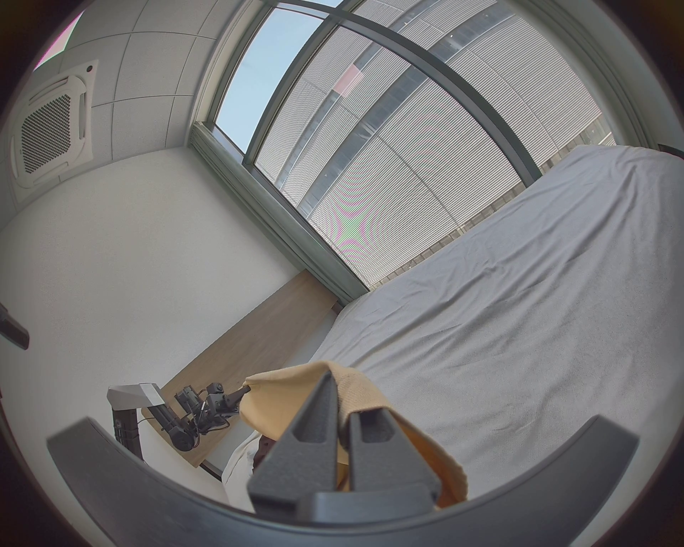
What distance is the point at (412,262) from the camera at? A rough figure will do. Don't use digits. One hundred twenty-nine centimetres.
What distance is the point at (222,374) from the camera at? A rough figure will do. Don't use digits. Eighty-two centimetres.
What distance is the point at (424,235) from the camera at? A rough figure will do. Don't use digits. One hundred seventeen centimetres.
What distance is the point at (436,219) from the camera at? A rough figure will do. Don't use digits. One hundred nine centimetres.
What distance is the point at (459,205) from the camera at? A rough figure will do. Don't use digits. Ninety-nine centimetres.
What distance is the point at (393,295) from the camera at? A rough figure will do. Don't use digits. One hundred centimetres.
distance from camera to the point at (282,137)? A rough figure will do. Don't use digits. One hundred twenty-eight centimetres.
